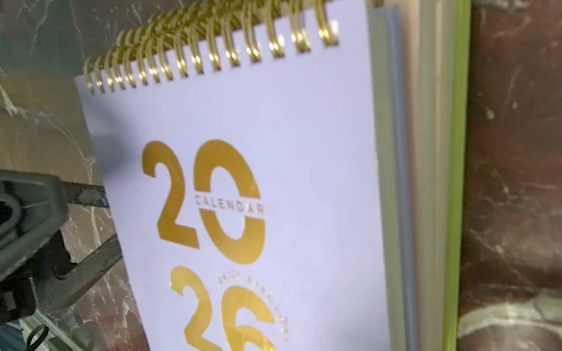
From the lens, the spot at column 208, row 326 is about 157 millimeters away.
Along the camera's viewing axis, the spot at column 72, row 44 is 309 millimeters out.
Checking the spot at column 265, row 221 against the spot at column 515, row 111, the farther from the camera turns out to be the spot at column 265, row 221.
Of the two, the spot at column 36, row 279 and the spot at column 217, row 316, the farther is the spot at column 36, row 279.
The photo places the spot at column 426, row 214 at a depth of 93 millimeters.
